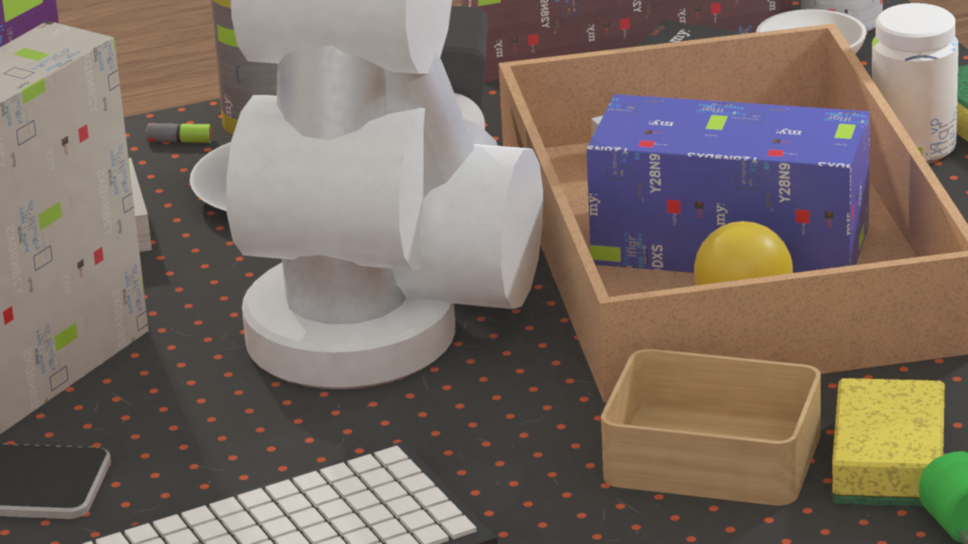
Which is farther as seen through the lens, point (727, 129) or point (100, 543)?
point (727, 129)

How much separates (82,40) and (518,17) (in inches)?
20.13

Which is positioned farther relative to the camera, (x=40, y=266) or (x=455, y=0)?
(x=455, y=0)

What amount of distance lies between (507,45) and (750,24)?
0.675 feet

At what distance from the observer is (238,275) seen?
2287 millimetres

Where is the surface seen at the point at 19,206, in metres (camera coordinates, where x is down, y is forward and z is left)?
(-0.042, 2.072, 0.301)

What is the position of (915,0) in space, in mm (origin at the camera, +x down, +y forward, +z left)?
(-350, 4112, -555)

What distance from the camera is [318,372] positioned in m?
2.132

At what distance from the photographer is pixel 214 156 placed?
7.956ft

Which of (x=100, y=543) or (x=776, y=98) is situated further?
(x=776, y=98)

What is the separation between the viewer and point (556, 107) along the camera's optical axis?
2.419 meters

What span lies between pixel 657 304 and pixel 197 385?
0.319 metres

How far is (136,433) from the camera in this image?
2.104m

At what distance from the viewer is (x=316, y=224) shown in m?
2.097

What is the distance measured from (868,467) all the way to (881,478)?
1.1 cm

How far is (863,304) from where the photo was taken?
210.6 centimetres

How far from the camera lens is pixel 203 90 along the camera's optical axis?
3.983 meters
